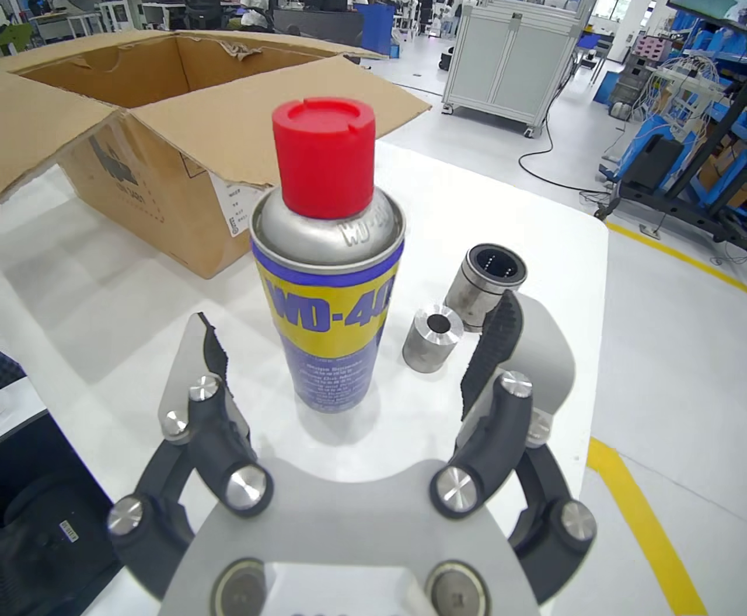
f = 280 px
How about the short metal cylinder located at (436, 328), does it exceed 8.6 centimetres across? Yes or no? no
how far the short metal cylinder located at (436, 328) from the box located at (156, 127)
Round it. I get 23 centimetres.
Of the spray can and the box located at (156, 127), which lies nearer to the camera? The spray can is nearer the lens.
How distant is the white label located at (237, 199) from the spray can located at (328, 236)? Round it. Close to 22 centimetres.
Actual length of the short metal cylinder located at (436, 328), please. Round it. 6 centimetres end to end.
